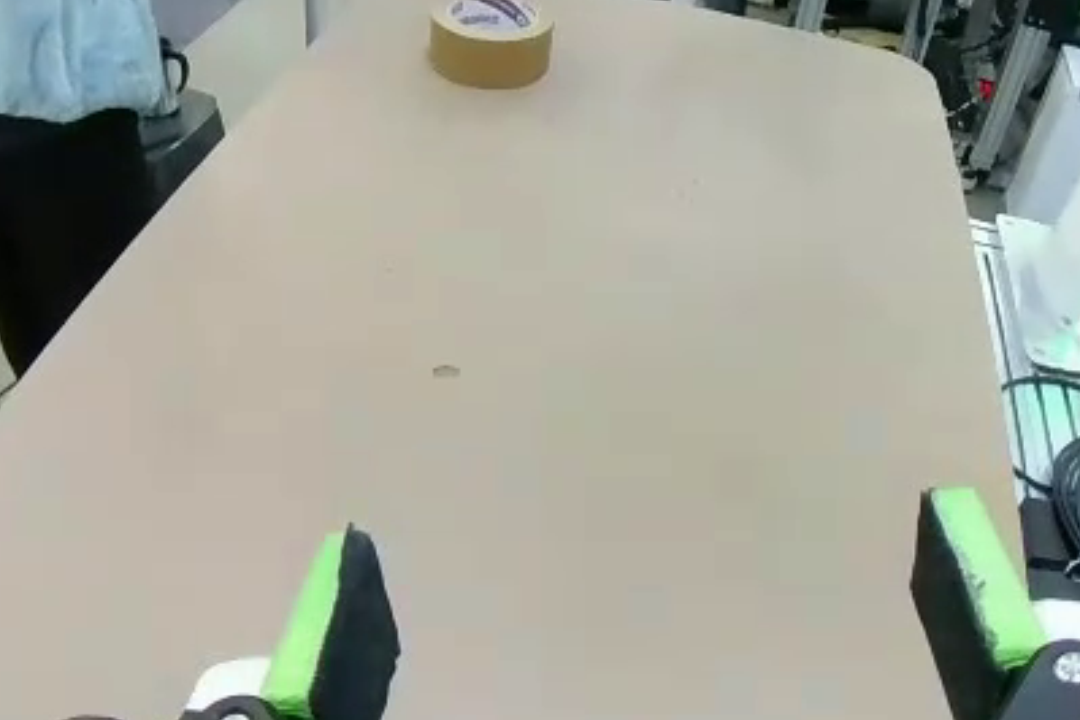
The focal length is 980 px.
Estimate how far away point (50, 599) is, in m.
0.418
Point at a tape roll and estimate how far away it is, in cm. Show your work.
Position in the image: (491, 39)
Endpoints: (429, 40), (550, 40)
Apparent size = 550 - 429 = 121 px
Real size ≈ 10.7 cm
Distance from the camera = focal length · real size / apparent size = 980 · 10.7 / 121 = 86.7 cm
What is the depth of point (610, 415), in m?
0.565
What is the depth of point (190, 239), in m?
0.639
